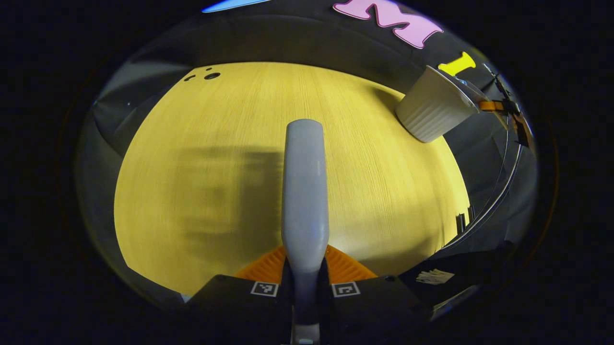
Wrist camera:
Is the spot at (289, 62) located more distant from the camera compared to the grey broom near (305, 191)?
A: Yes
B: No
-> A
What's the z-distance of the spot at (354, 218) from the camera?
A: 20.5 cm
B: 99.1 cm
C: 45.1 cm
-> A
What's the camera's distance to the spot at (402, 190)?
A: 5.3 cm
B: 25.2 cm
C: 55.1 cm
D: 11.5 cm
-> B
Guess how far the spot at (259, 179) is from the lens.
A: 36.6 cm
B: 19.8 cm
-> B
So which is further, the spot at (326, 122) or the spot at (211, 185)?
A: the spot at (211, 185)
B: the spot at (326, 122)
-> B
